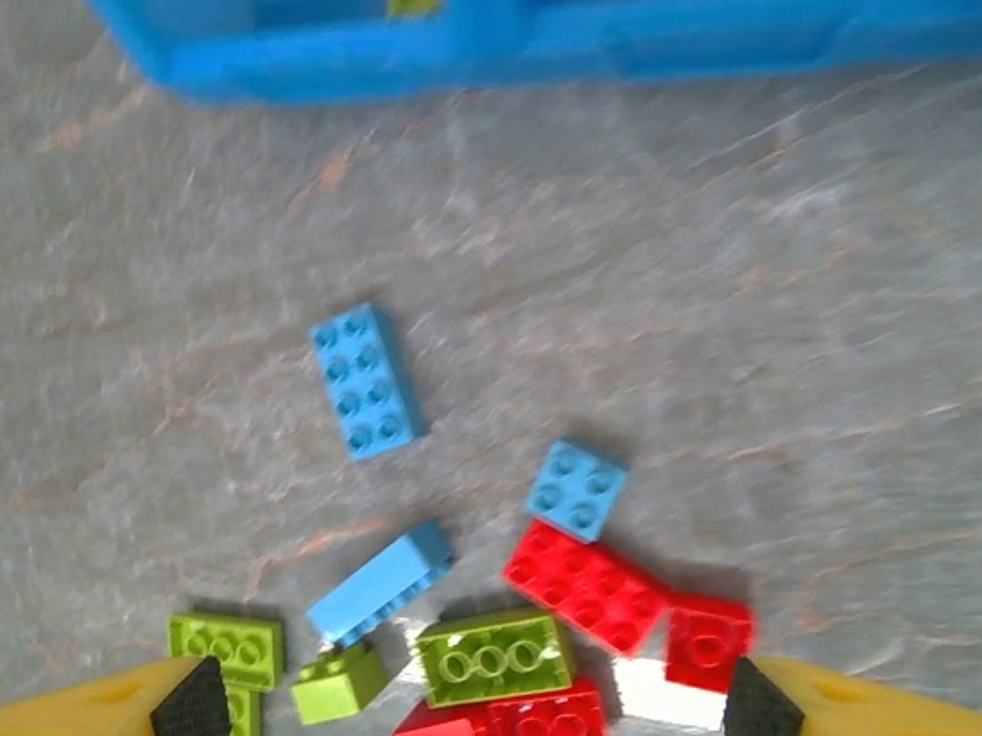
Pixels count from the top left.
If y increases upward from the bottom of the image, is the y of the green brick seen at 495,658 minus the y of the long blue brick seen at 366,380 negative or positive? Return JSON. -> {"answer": "negative"}
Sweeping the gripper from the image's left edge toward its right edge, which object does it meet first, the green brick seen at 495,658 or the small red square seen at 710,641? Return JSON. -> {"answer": "the green brick"}
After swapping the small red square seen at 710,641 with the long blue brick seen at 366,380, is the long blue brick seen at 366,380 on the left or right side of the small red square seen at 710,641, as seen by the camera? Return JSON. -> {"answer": "right"}
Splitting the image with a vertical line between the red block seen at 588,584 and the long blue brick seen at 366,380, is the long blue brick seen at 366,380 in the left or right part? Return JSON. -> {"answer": "left"}
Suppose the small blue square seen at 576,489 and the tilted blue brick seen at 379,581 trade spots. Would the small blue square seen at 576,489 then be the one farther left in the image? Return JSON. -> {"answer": "yes"}
